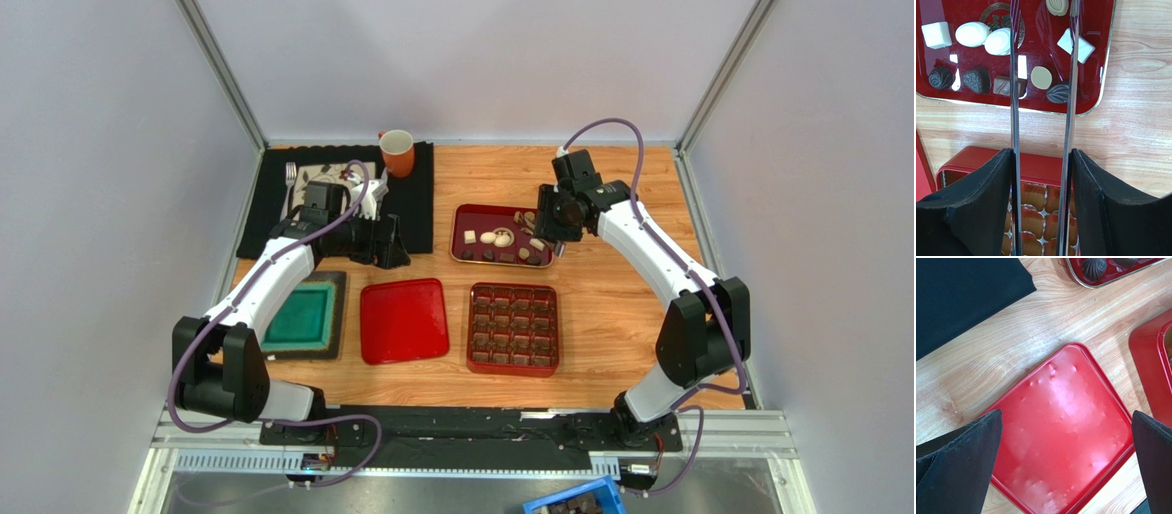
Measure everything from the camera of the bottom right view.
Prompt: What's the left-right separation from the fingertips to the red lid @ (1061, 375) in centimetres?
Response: left by 0.8

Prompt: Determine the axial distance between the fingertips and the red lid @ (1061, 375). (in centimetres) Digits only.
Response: 11.3

